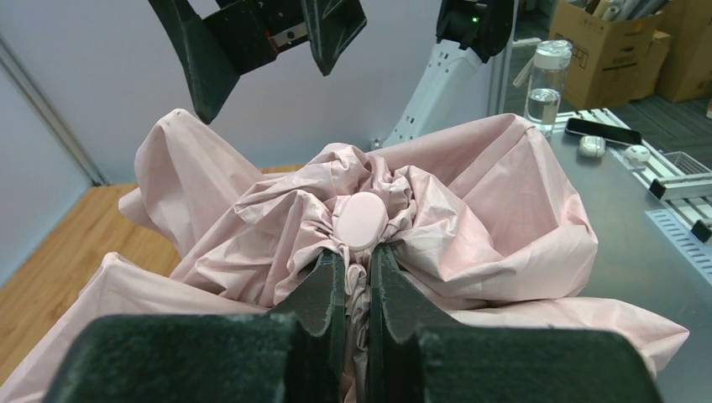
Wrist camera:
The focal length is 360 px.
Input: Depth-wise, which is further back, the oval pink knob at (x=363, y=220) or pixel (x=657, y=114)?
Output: pixel (x=657, y=114)
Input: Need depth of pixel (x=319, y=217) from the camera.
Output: 0.13 m
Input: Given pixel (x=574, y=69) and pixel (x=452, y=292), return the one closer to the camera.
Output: pixel (x=452, y=292)
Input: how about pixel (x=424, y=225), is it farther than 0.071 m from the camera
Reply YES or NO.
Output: YES
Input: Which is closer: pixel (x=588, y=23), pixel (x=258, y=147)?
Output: pixel (x=258, y=147)
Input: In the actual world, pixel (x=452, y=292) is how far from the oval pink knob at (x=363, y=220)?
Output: 0.04 m
